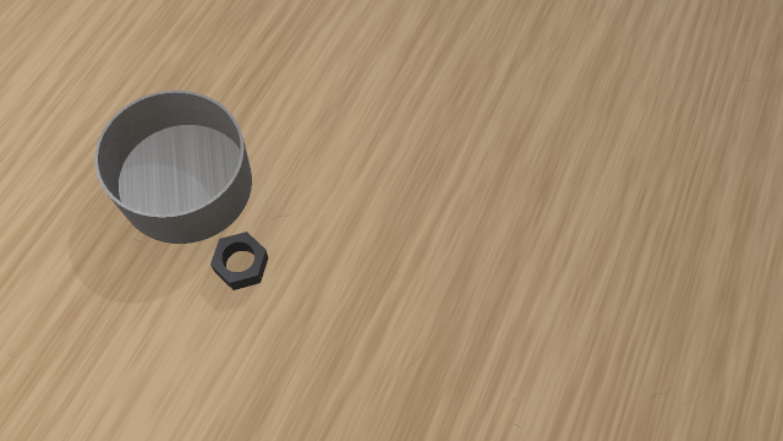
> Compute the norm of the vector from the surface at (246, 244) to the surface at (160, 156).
58 millimetres
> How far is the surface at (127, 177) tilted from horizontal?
0°
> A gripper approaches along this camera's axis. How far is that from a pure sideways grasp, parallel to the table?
66°
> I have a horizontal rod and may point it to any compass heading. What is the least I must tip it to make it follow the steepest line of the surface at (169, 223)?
90°
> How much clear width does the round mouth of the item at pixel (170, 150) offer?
54 millimetres
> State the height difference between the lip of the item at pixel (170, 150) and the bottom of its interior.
24 millimetres
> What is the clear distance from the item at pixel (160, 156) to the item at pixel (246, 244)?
7 millimetres
